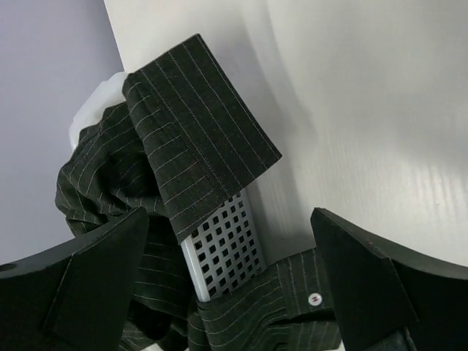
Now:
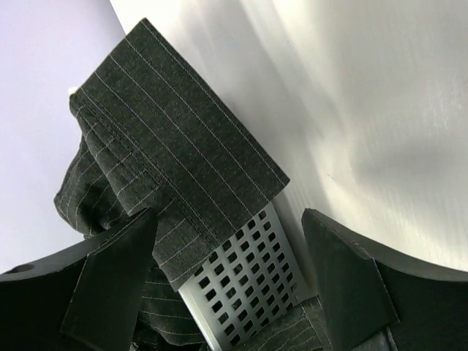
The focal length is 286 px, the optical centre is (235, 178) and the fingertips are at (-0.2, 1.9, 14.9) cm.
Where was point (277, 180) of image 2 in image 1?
[273, 155]
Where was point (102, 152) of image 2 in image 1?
[146, 118]
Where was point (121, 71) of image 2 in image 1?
[174, 63]
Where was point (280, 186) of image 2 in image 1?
[275, 159]
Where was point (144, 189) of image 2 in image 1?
[176, 150]
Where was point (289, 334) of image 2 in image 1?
[264, 291]
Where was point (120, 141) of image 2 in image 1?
[164, 112]
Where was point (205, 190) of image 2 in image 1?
[222, 157]
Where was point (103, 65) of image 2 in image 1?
[162, 57]
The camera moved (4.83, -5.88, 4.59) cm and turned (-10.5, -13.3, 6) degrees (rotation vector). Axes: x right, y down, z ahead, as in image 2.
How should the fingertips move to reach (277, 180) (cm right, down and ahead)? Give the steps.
In image 1: (273, 155)
Lens distortion: small
With the camera's turn undone = (273, 155) rotated by (10.5, 13.3, -6) degrees = (341, 90)
Disparity in y = 90 - 180 = -90 px
Pixels from centre = 90 - 178 = -88 px
Depth = (focal length × move down - pixels from centre × move ahead) / disparity = (286 × (-5.88) - (-88) × 4.59) / (-90) = (-1681.68 - (-403.92)) / (-90) = -1277.76 / (-90) = 14.2 cm
Right of the camera = (x - centre x) × depth / focal length = (277 - 235) × 14.2 / 286 = 2.1 cm
Down from the camera = (y - centre y) × depth / focal length = (180 - 178) × 14.2 / 286 = 0.1 cm
From the fingertips = (right, down, depth) - fingertips = (2.1, 0.1, 14.2) - (-0.2, 1.9, 14.9) = (2.3, -1.8, -0.7) cm
Would closing now pinch that exact spot? maybe
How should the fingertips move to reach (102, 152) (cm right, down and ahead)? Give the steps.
In image 1: (146, 118)
Lens distortion: small
With the camera's turn undone = (146, 118) rotated by (10.5, 13.3, -6) degrees = (204, 71)
Disparity in x = 204 - 102 = 102 px
Pixels from centre = 204 - 235 = -31 px
Depth = (focal length × move right - pixels from centre × move ahead) / disparity = (286 × 4.83 - (-31) × 4.59) / 102 = (1381.38 - (-142.29)) / 102 = 1523.67 / 102 = 14.9 cm
Right of the camera = (x - centre x) × depth / focal length = (102 - 235) × 14.9 / 286 = -6.9 cm
Down from the camera = (y - centre y) × depth / focal length = (152 - 178) × 14.9 / 286 = -1.4 cm
From the fingertips = (right, down, depth) - fingertips = (-6.9, -1.4, 14.9) - (-0.2, 1.9, 14.9) = (-6.7, -3.3, 0.0) cm
Would closing now pinch that exact spot? no
